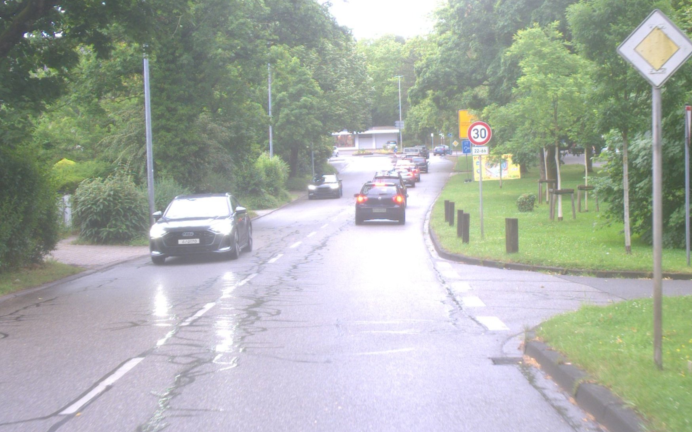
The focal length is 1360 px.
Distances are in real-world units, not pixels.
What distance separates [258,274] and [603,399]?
14.3m

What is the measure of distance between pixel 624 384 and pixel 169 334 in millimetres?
6198

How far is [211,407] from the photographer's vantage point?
31.2 feet

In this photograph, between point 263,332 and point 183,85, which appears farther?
point 183,85

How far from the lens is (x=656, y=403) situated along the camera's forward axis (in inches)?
332

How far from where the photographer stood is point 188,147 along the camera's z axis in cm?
4522

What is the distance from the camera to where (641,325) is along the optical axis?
13.0 m

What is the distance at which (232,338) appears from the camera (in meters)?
13.7

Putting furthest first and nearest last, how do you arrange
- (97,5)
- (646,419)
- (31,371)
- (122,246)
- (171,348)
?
(122,246), (97,5), (171,348), (31,371), (646,419)

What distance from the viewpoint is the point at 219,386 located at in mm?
10537

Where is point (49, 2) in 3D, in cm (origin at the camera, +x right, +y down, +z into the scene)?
(-508, -362, 2321)

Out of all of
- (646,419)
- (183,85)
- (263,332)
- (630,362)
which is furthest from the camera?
(183,85)

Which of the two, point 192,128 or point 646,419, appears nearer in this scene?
point 646,419

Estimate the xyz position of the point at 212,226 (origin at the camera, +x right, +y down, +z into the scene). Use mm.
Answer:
(-2879, 232, 29198)

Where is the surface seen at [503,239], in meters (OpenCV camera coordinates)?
(3.78, 0.57, 32.55)

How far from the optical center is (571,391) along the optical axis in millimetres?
10381

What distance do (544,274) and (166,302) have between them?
8020 mm

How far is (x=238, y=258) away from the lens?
1128 inches

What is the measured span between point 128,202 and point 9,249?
46.3 feet

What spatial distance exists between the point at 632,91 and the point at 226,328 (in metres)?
15.5

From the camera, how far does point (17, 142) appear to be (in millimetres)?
21988

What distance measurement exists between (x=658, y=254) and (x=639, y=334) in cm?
1518
